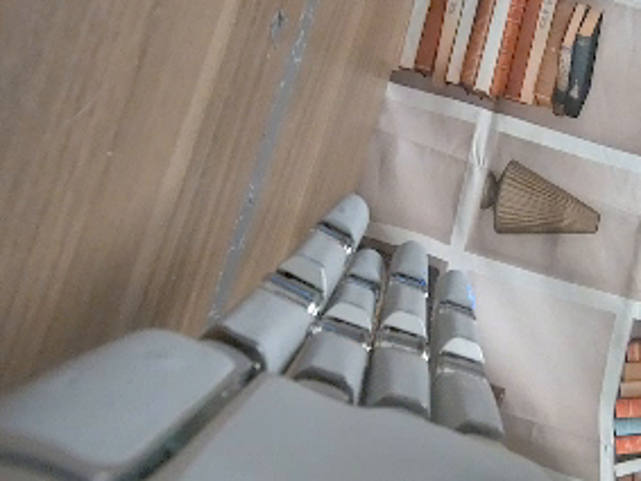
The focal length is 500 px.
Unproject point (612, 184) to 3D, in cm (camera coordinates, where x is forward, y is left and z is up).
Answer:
(51.0, -32.6, 6.0)

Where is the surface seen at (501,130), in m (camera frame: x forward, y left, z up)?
(0.542, -0.204, 0.114)

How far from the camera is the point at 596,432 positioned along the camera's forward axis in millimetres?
476

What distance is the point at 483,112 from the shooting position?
0.548 meters

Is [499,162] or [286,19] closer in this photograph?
[286,19]

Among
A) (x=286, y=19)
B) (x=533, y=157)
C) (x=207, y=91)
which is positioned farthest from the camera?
(x=533, y=157)

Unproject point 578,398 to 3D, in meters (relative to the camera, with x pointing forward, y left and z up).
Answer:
(0.487, -0.279, -0.157)

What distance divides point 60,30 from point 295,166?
207mm

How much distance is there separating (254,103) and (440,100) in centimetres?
33.5

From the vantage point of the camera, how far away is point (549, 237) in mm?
519

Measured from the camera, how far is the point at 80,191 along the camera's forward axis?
182 millimetres

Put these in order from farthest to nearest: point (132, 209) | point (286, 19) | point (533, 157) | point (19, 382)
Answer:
point (533, 157), point (286, 19), point (132, 209), point (19, 382)

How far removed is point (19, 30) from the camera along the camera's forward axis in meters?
0.150

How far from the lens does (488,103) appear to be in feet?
1.800

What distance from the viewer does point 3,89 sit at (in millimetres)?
150

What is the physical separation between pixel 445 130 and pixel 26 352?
463mm

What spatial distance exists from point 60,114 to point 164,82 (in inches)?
1.84

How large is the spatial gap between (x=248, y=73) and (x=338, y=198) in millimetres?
246

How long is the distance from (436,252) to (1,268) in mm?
431

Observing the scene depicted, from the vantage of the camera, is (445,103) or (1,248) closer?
(1,248)

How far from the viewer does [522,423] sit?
0.484m

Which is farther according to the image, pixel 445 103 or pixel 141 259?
pixel 445 103

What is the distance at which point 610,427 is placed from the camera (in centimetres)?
47.8
